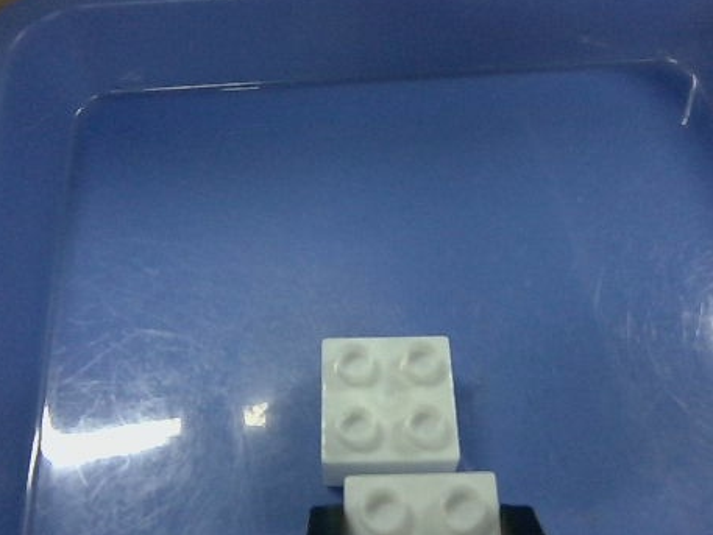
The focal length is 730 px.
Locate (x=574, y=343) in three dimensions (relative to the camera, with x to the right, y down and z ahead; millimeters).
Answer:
(61, 21, 202)

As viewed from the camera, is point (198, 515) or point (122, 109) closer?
point (198, 515)

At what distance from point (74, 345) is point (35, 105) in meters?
0.08

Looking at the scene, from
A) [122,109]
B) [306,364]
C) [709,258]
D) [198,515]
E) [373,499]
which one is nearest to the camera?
[373,499]

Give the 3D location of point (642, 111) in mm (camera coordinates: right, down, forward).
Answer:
(99, -54, 251)

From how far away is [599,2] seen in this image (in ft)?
0.81

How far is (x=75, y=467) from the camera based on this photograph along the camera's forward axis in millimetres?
182

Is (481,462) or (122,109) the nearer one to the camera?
(481,462)

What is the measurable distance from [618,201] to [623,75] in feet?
0.19

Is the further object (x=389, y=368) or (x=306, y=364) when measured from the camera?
(x=306, y=364)

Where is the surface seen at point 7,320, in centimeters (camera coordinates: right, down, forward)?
(-9.3, 1.4, 19.3)

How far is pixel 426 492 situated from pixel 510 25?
0.17m

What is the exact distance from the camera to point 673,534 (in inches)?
6.87

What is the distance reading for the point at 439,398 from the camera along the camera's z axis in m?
0.17

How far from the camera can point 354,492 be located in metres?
0.15

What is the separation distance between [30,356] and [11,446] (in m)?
0.03

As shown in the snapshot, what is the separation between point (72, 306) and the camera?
20.7 cm

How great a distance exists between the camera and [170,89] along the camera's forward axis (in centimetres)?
25.2

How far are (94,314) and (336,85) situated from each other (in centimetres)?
11.3

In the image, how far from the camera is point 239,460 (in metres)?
0.18

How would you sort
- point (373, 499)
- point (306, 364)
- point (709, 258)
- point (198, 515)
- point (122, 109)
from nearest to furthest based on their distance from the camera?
point (373, 499) < point (198, 515) < point (306, 364) < point (709, 258) < point (122, 109)

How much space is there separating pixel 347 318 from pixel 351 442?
0.05 m

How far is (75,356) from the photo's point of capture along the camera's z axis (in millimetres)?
199
